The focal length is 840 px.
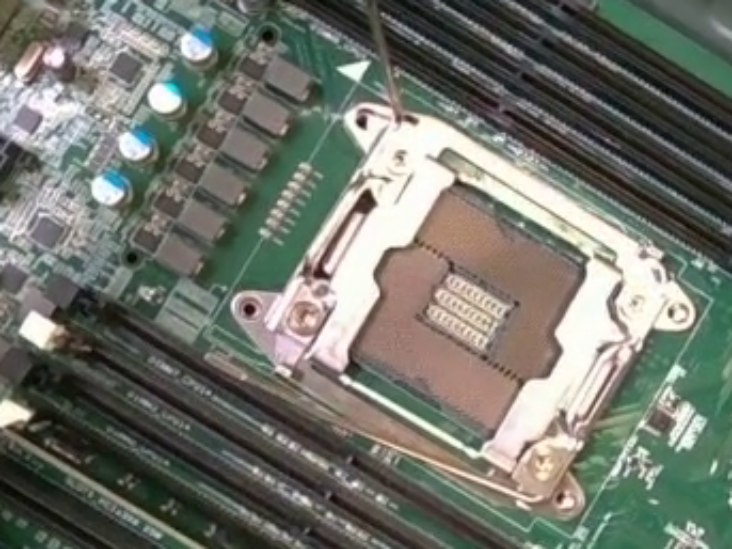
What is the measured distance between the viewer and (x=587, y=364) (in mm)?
219

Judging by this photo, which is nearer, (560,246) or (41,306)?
(41,306)

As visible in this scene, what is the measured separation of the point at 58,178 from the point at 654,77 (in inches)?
6.06

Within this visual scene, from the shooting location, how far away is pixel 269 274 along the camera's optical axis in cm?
21.4

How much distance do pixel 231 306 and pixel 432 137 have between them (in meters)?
0.07

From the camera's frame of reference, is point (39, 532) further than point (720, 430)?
No

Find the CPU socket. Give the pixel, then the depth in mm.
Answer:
[459,306], 219 mm

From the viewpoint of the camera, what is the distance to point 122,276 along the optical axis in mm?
209

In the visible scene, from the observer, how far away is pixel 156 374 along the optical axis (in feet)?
0.68

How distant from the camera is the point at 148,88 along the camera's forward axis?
212mm

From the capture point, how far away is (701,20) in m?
0.22

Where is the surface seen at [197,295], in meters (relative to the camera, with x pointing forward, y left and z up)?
(0.211, 0.043, -0.005)

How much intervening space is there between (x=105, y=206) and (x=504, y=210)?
0.330 feet

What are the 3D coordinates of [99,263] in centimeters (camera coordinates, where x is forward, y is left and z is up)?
(20.9, 6.8, 0.3)

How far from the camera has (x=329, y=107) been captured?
0.22m

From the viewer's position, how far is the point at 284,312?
0.21m

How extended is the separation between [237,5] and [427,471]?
12.9 cm

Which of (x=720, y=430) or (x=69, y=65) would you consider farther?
(x=720, y=430)
